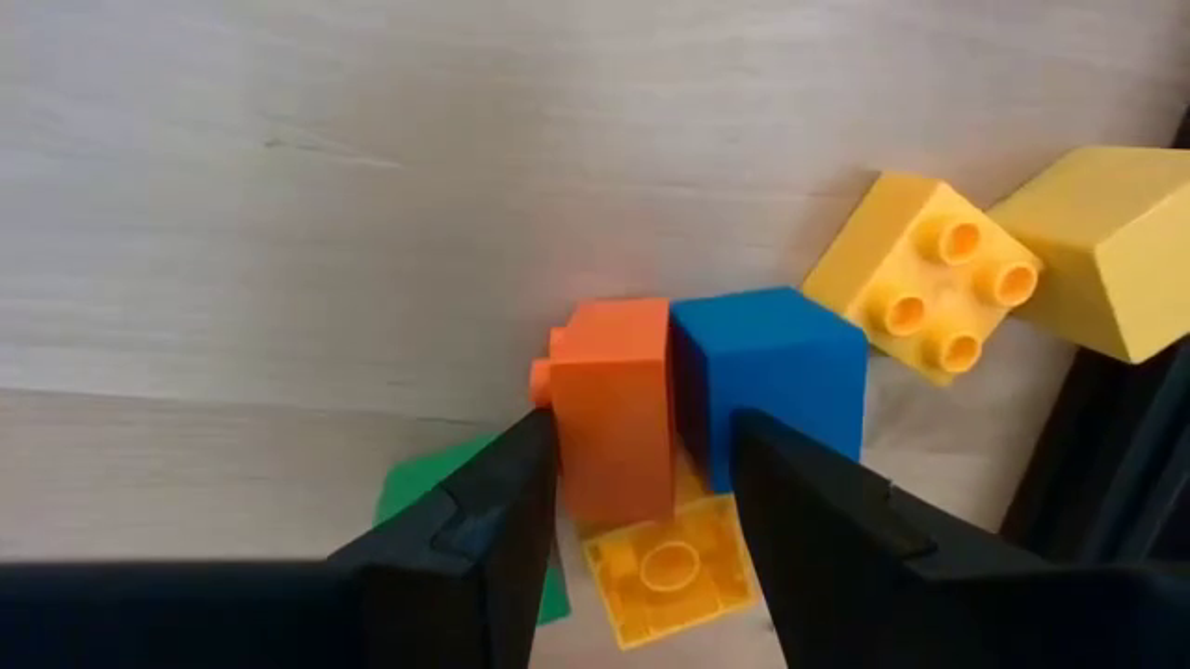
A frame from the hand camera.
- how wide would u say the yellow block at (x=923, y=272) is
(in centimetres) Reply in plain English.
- Width-wise, the yellow block at (x=923, y=272) comes in at 3.6 centimetres.
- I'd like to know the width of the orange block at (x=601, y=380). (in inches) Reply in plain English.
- A grasp on the orange block at (x=601, y=380) requires a jaw opening of about 0.8 inches.
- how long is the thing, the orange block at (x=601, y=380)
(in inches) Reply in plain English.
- Lengthwise, the orange block at (x=601, y=380) comes in at around 1.7 inches.
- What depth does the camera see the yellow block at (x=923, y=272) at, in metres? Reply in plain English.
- The z-distance from the camera to the yellow block at (x=923, y=272) is 0.115 metres.
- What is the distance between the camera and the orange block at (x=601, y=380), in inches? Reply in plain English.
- The distance between the lens and the orange block at (x=601, y=380) is 3.9 inches.
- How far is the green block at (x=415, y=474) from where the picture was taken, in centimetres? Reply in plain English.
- The green block at (x=415, y=474) lies at roughly 12.7 centimetres from the camera.
